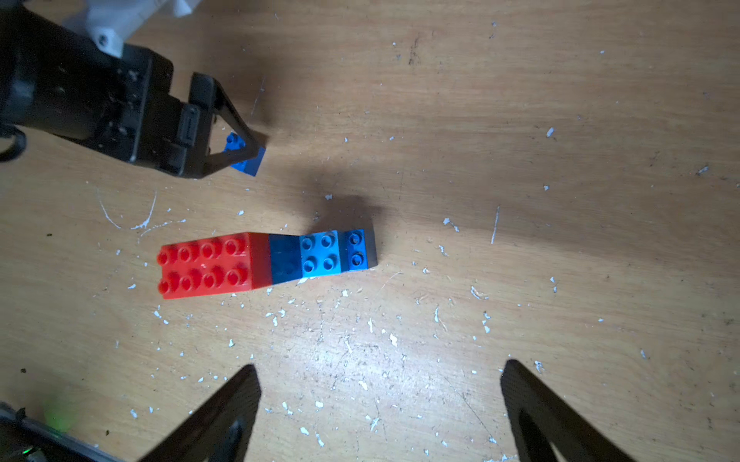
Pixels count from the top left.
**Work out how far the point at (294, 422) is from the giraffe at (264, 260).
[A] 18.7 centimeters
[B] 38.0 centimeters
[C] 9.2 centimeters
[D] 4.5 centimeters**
[A]

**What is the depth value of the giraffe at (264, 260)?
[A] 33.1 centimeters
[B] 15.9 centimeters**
[B]

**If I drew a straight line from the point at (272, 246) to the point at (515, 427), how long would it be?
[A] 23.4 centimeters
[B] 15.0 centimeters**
[B]

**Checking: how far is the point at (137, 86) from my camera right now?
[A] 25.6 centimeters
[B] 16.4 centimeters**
[B]

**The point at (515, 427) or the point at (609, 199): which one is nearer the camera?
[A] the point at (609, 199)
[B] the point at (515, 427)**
[B]

